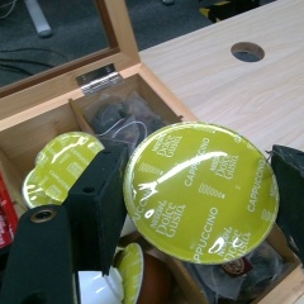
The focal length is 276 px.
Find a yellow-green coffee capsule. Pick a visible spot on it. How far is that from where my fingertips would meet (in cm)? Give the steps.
Where the fingertips would meet: pixel (201, 170), depth ≈ 11.4 cm
Yellow-green coffee capsule: pixel (200, 191), depth ≈ 8.0 cm
Forward = object depth − fingertip depth = 8.0 − 11.4 = -3.4 cm
Right of the fingertips ≈ -0.3 cm
Down from the fingertips ≈ 0.4 cm
Distance = √(forward² + right² + down²) = √((-3.4)² + (-0.3)² + 0.4²) = 3.4 cm
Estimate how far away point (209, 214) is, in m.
0.08
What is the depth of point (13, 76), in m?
1.33
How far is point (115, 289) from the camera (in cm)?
16.7
